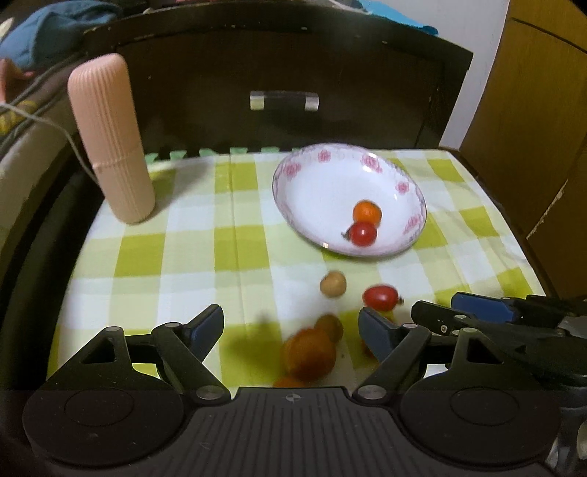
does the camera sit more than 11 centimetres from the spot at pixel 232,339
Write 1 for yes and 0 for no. 1
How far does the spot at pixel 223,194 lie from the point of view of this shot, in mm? The camera is 325 millimetres from the spot at pixel 223,194.
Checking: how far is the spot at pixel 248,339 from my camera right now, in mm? Looks like 225 millimetres.
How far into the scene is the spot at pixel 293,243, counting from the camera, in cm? The depth is 29.2 centimetres.
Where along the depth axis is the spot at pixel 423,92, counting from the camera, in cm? Roughly 32.9 centimetres from the viewpoint.
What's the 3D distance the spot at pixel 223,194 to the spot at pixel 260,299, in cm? Straight line: 14.7 centimetres.
